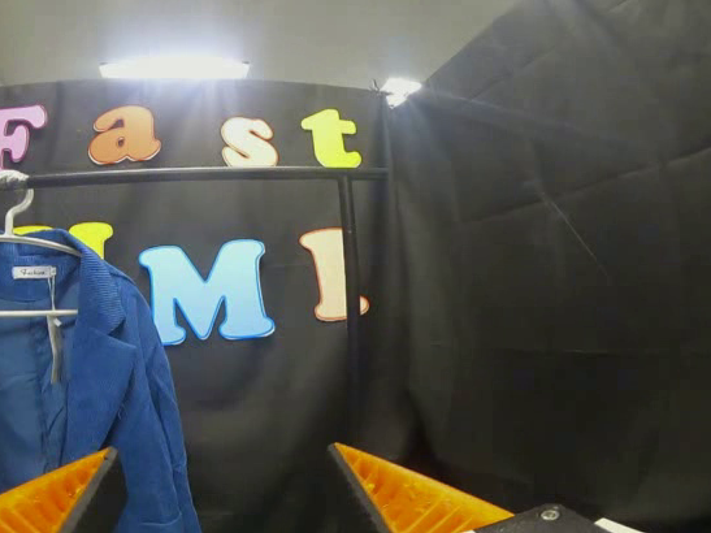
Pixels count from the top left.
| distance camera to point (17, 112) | 36.8 inches. |
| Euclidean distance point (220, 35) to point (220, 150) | 69.5 inches. |
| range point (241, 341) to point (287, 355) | 5.5 inches. |
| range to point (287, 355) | 44.6 inches. |
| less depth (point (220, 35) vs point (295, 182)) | Point (295, 182). |
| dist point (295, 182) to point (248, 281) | 15.4 inches. |
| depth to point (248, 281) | 44.8 inches. |
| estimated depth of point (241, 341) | 43.1 inches. |
